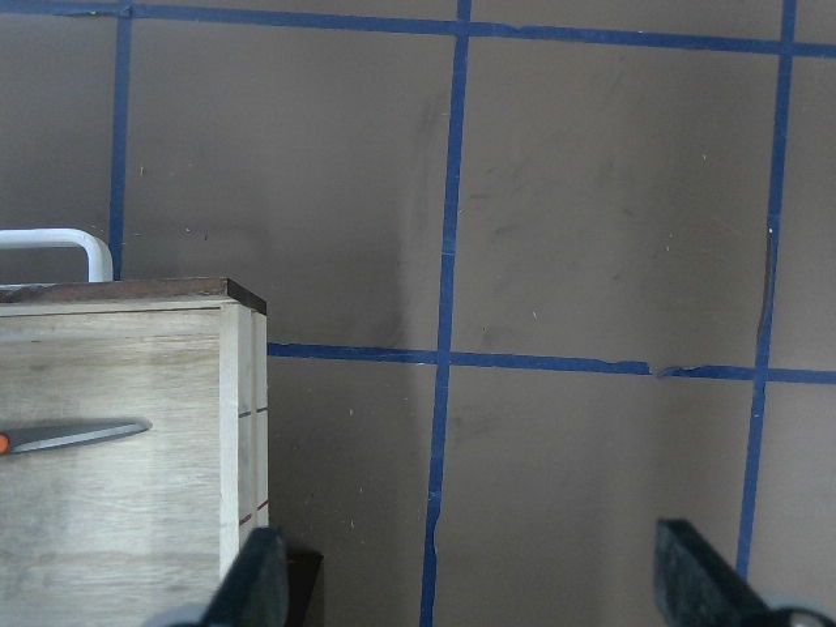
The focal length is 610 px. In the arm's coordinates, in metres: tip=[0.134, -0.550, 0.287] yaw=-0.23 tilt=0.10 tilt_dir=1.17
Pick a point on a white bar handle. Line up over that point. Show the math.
White bar handle: at (18, 238)
Spot straight below the gripper: (434, 392)
Gap right in the picture ~ -0.219 m
Gap up in the picture ~ 0.103 m
Picture right, in the arm's axes = (cos(yaw), sin(yaw)) = (cos(-0.23), sin(-0.23)) = (0.974, -0.228)
Picture up, in the arm's axes = (-sin(yaw), cos(yaw)) = (0.228, 0.974)
Move = gap right * picture right + gap up * picture up = -0.219 * (0.974, -0.228) + 0.103 * (0.228, 0.974) = (-0.190, 0.150) m
Target = tip + move = (0.134, -0.550) + (-0.190, 0.150) = (-0.056, -0.400) m
Distance to move = sqrt((-0.190)**2 + 0.150**2) = 0.242 m
Lined up to begin with (within 0.02 m)? 0.242 >= 0.02, so no
